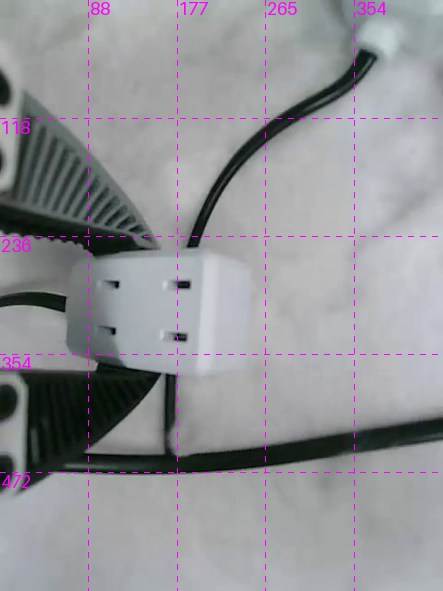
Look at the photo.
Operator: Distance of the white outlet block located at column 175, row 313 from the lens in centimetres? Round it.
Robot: Approximately 10 cm.
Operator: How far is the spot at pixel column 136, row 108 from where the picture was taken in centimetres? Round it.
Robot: Approximately 13 cm.
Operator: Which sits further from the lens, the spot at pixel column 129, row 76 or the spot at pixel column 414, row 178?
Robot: The spot at pixel column 129, row 76.
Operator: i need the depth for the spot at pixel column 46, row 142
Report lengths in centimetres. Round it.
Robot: Approximately 8 cm.
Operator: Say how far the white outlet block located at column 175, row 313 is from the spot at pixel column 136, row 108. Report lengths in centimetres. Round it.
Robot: Approximately 7 cm.
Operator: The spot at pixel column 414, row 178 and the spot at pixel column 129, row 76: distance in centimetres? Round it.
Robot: Approximately 9 cm.
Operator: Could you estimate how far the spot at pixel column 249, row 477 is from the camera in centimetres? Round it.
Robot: Approximately 11 cm.
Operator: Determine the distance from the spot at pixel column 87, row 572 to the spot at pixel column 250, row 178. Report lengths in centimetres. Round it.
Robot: Approximately 13 cm.
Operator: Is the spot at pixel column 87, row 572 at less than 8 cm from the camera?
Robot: No.
